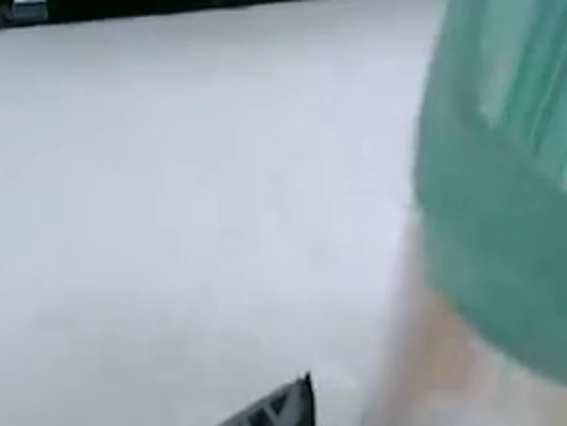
how far away is the spot at <367, 83> from the camera in this shot
Answer in a sentence. Measured from the camera, the spot at <367, 83> is 44.3 cm away.
Does the spot at <79, 0> or the spot at <123, 117> sit farther from the camera? Answer in a sentence. Seen from the camera, of the spot at <79, 0> and the spot at <123, 117> the further one is the spot at <79, 0>.
In this image, is the spot at <336, 329> over 20 cm away from the camera? (Y/N) Y.
Give me the depth of the spot at <277, 289>. Answer in a sentence. The photo places the spot at <277, 289> at a depth of 34.2 cm.
Estimate the distance from the camera to the spot at <149, 90>. Answer in a sentence. The distance from the camera to the spot at <149, 90> is 44.0 cm.
Could you estimate how far the spot at <230, 203> is from the camera? Answer in a sentence. From the lens, the spot at <230, 203> is about 37.9 cm away.
distance from the spot at <367, 83> to the spot at <277, 289>? Answer in a sentence. From the spot at <367, 83> to the spot at <277, 289> it is 14.7 cm.
Could you tell me how far apart the spot at <336, 329> and the spot at <123, 117> really are? Answer in a sentence. The distance separating the spot at <336, 329> and the spot at <123, 117> is roughly 16.6 cm.
